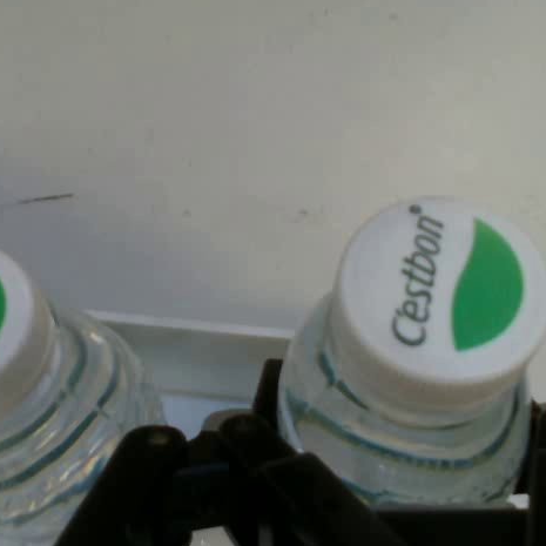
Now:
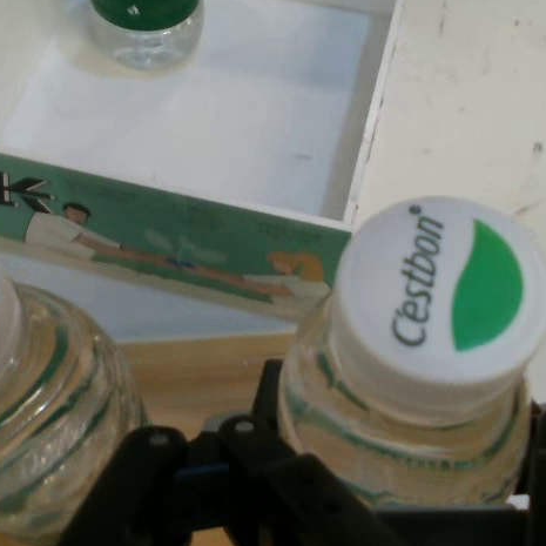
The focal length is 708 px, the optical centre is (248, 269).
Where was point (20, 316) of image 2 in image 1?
moved
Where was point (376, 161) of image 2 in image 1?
out of view
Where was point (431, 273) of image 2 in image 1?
moved
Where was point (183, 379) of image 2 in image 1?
out of view
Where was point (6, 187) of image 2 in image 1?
out of view
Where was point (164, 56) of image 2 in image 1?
out of view
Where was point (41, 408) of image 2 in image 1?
moved
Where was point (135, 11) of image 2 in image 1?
out of view
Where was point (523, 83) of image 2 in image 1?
out of view
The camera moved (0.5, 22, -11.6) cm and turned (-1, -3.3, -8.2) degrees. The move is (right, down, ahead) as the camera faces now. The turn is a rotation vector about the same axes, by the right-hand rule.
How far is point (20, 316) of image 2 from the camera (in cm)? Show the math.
Match in image 1: it moved, so can't triangulate
Estimated depth ≈ 14.7 cm
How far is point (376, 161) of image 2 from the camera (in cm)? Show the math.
Match in image 1: out of view, so can't triangulate
Estimated depth ≈ 38.1 cm
